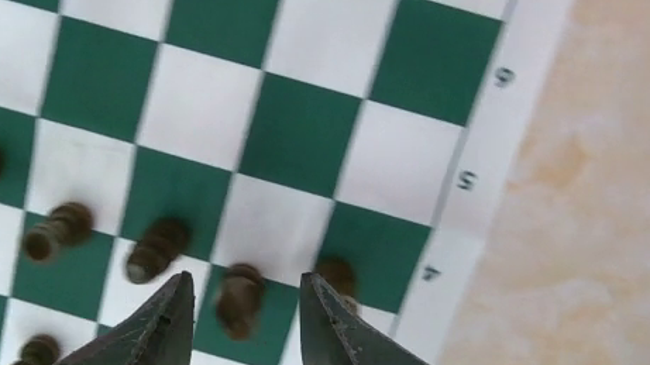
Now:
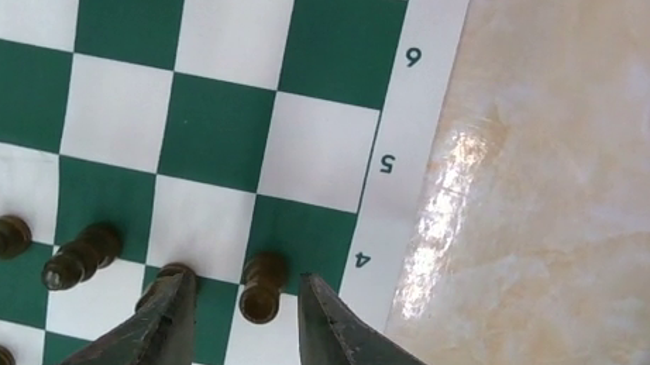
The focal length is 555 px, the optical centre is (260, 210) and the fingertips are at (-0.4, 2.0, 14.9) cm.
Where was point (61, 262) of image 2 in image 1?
[144, 256]
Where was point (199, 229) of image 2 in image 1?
[270, 231]
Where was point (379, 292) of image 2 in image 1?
[443, 306]
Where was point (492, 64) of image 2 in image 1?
[579, 92]
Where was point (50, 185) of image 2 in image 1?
[120, 175]
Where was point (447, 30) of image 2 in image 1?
[540, 54]
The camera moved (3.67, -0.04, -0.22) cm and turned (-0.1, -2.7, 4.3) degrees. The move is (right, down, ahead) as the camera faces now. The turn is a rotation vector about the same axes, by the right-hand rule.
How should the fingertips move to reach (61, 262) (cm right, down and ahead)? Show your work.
Match in image 1: (144, 256)
Lens distortion: small
Without the rotation = (144, 256) rotated by (0.1, 2.7, -4.3) degrees = (175, 262)
Disparity in x = 175 - 61 = 114 px
Pixels from centre = 175 - 260 = -85 px
Depth = (focal length · move right - pixels from centre · move ahead) / disparity = (555 · 3.67 - (-85) · (-0.22)) / 114 = (2036.85 - 18.7) / 114 = 2018.15 / 114 = 17.7 cm
Right of the camera = (x - centre x) · depth / focal length = (61 - 260) · 17.7 / 555 = -6.3 cm
Down from the camera = (y - centre y) · depth / focal length = (262 - 210) · 17.7 / 555 = 1.7 cm
Offset = (right, down, depth) - fingertips = (-6.3, 1.7, 17.7) - (-0.4, 2.0, 14.9) = (-5.9, -0.3, 2.8) cm
Would the fingertips close on that exact spot? no
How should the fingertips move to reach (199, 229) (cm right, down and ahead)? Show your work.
Match in image 1: (270, 231)
Lens distortion: small
Without the rotation = (270, 231) rotated by (0.1, 2.7, -4.3) degrees = (298, 228)
Disparity in x = 298 - 199 = 99 px
Pixels from centre = 298 - 260 = 38 px
Depth = (focal length · move right - pixels from centre · move ahead) / disparity = (555 · 3.67 - 38 · (-0.22)) / 99 = (2036.85 - (-8.36)) / 99 = 2045.21 / 99 = 20.7 cm
Right of the camera = (x - centre x) · depth / focal length = (199 - 260) · 20.7 / 555 = -2.3 cm
Down from the camera = (y - centre y) · depth / focal length = (229 - 210) · 20.7 / 555 = 0.7 cm
Offset = (right, down, depth) - fingertips = (-2.3, 0.7, 20.7) - (-0.4, 2.0, 14.9) = (-1.9, -1.3, 5.8) cm
Would the fingertips close on that exact spot? no
